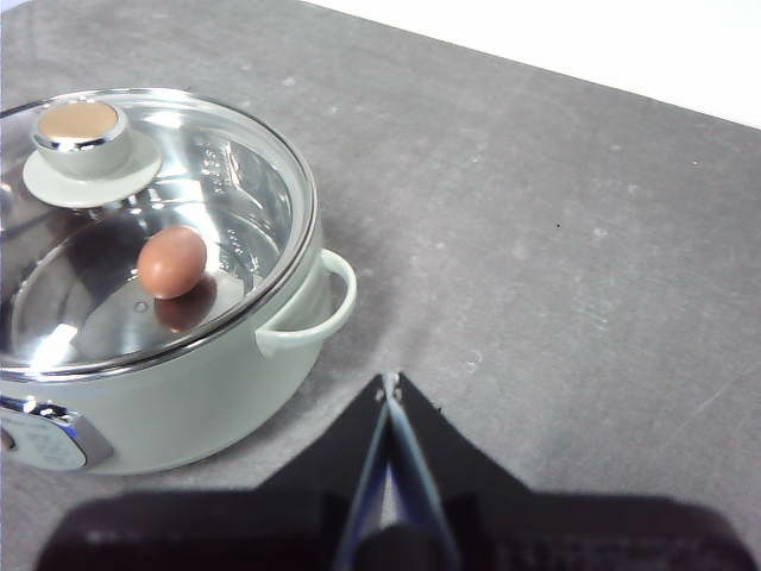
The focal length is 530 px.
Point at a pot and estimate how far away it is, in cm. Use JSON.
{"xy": [180, 406], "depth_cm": 29.0}
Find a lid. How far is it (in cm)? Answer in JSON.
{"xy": [156, 227], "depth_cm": 41.1}
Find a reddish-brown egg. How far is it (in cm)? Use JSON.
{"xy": [173, 263], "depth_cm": 36.5}
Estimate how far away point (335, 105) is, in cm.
63.8
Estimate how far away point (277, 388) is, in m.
0.340
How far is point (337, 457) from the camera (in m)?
0.088
